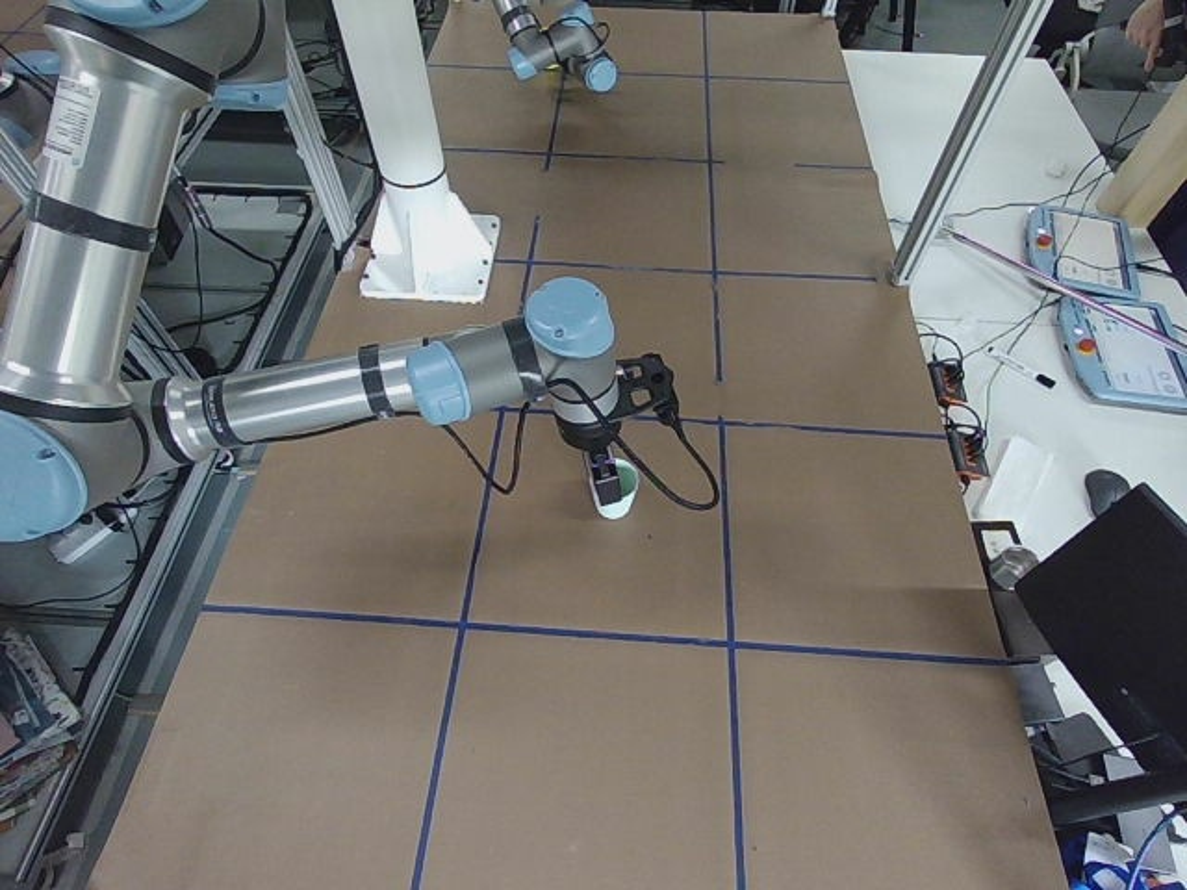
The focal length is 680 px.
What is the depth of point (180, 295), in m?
2.447
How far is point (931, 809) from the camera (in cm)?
88.4
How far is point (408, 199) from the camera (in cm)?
129.7
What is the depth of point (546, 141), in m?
1.746
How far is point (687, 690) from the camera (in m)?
0.971
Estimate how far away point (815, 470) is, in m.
1.181
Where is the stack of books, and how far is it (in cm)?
(39, 724), 151.3 cm
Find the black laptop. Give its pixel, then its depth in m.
(1113, 599), 0.825 m
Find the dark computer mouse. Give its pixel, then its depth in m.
(1102, 486), 1.254 m
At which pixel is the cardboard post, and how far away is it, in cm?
(1152, 169), 159.7 cm
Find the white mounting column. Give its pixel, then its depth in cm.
(421, 241), 136.0 cm
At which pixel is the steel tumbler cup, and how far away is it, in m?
(1009, 566), 1.088 m
